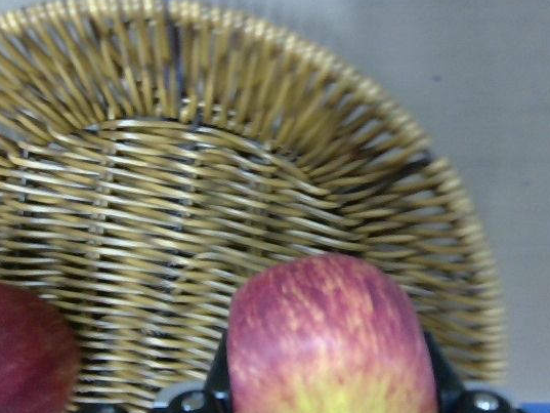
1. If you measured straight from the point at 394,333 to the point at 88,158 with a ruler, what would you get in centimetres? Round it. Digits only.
14
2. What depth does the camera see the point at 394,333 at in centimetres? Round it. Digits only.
12
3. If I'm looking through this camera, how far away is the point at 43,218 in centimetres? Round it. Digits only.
20
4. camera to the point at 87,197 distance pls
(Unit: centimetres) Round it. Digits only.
20
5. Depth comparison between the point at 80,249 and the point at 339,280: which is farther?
point at 80,249
